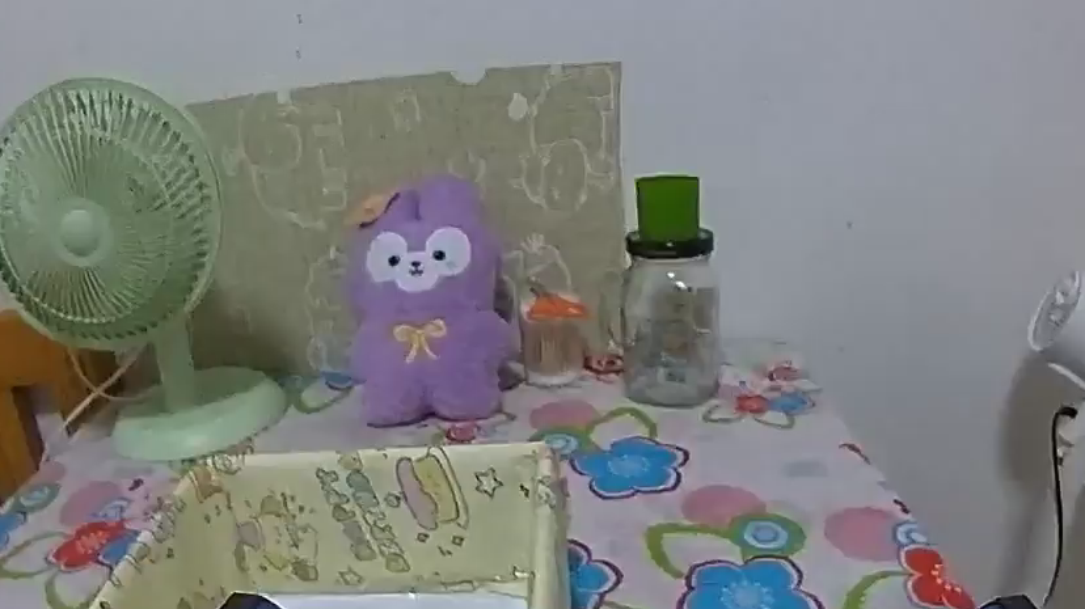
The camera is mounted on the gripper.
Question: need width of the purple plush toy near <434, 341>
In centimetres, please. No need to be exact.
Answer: That'd be about 12 centimetres.

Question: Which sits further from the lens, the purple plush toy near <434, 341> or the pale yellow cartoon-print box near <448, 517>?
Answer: I think the purple plush toy.

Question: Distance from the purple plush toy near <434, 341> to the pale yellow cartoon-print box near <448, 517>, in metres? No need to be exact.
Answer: Roughly 0.27 metres.

